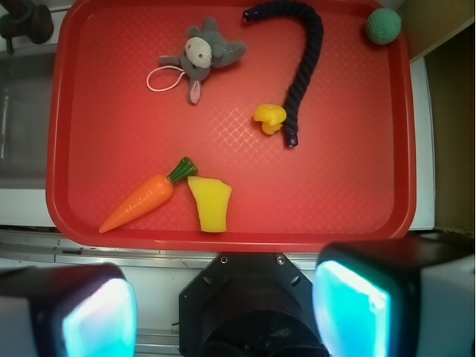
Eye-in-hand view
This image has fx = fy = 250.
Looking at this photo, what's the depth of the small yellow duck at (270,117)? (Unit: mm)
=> 275 mm
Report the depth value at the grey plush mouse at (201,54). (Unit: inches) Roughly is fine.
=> 10 in
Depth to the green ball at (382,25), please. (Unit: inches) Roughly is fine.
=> 11 in
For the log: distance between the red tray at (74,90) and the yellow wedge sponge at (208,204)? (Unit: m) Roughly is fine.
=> 0.22 m
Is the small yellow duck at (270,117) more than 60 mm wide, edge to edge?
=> nope
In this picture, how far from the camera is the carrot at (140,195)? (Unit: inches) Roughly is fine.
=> 10 in
